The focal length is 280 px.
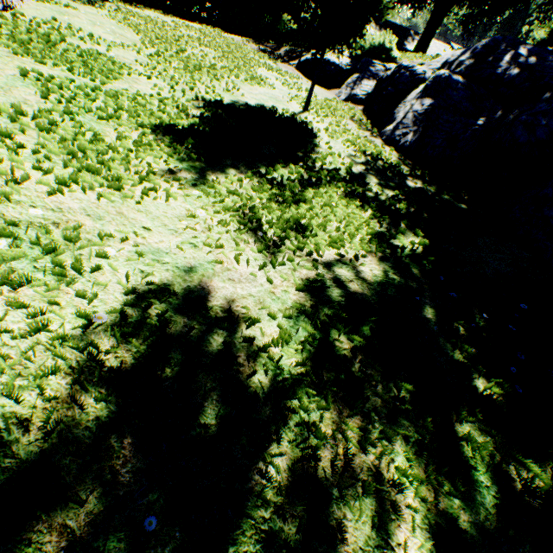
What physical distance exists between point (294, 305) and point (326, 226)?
1.47 m

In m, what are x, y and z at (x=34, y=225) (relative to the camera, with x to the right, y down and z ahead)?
(-1.82, -0.39, 2.07)

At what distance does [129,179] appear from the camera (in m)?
2.96

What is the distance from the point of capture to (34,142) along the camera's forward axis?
2740 mm

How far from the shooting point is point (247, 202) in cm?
349

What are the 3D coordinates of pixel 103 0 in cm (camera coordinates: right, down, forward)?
(-738, -1176, 1177)

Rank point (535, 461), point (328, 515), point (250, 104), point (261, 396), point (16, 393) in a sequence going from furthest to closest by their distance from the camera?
point (250, 104) → point (535, 461) → point (261, 396) → point (328, 515) → point (16, 393)

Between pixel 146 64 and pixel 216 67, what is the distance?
7.91 ft

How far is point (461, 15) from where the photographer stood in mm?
38031

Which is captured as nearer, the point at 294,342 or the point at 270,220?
the point at 294,342

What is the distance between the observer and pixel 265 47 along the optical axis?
16.1m

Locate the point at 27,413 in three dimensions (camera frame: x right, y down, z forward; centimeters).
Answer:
(-119, 65, 132)

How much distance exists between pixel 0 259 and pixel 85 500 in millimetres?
1454

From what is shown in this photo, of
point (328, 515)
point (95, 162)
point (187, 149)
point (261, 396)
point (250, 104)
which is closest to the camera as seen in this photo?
point (328, 515)

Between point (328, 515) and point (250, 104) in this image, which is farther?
point (250, 104)

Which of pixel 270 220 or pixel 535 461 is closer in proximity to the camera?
pixel 535 461

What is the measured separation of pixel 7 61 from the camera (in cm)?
424

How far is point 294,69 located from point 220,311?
14959mm

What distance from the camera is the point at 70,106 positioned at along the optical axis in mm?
3643

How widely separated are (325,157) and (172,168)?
308 centimetres

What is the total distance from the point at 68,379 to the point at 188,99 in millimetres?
5809

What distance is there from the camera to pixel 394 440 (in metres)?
1.88

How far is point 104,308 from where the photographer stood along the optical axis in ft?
6.18
